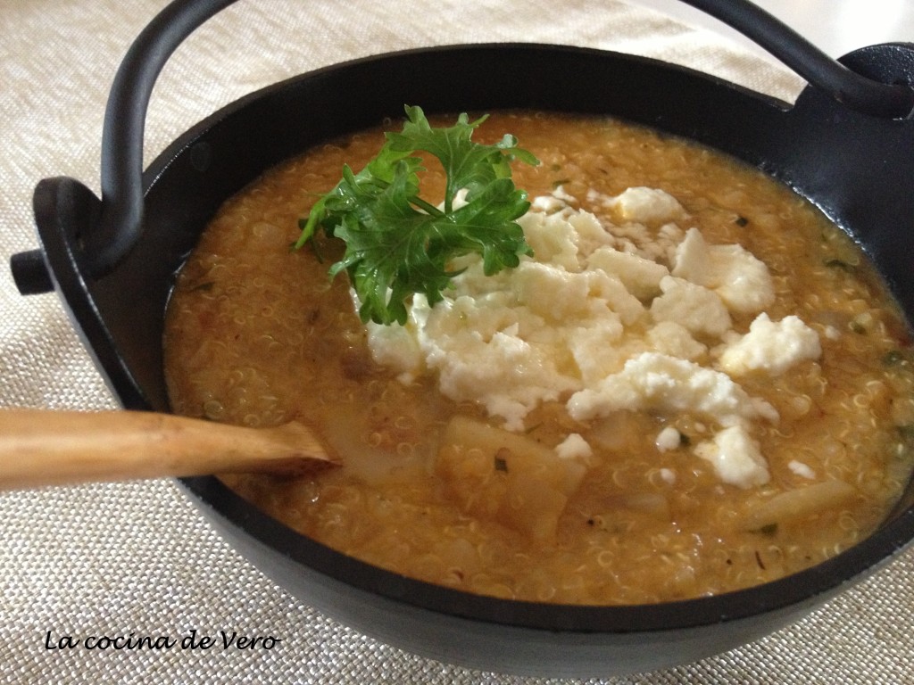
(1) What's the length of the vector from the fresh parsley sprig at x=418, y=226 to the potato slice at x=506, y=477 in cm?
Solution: 5.5
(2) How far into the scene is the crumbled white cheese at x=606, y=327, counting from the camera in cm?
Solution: 26.4
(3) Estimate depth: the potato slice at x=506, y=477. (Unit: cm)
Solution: 24.3
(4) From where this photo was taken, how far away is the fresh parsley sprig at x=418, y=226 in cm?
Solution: 26.3
